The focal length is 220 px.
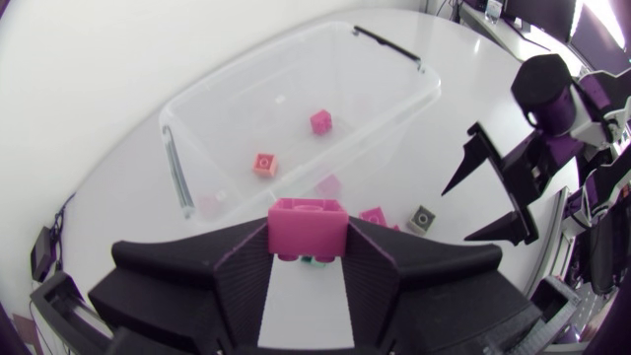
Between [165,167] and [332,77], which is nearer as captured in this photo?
[332,77]

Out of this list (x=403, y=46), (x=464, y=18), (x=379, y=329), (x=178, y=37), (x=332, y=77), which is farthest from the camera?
(x=464, y=18)

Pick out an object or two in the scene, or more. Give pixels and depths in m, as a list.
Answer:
- pink brick [308,226]: 0.090 m
- container [395,59]: 0.235 m

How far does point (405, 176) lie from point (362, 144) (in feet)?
0.653

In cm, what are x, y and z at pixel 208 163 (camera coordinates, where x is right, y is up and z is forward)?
(-14.0, -0.3, 29.8)

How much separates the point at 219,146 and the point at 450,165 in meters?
0.375

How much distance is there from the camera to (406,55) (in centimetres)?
21.9

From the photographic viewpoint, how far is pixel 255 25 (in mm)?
561

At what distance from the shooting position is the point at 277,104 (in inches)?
12.72

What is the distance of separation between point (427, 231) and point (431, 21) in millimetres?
780

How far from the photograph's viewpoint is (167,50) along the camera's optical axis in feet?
1.438

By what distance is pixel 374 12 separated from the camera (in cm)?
67.2

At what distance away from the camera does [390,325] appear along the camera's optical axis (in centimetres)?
3.9

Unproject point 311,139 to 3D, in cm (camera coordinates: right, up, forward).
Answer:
(0.8, 3.7, 38.9)

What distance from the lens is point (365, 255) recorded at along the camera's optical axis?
0.213ft

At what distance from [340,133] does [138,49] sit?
0.518 meters

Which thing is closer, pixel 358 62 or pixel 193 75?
pixel 358 62

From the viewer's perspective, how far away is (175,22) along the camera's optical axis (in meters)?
0.402
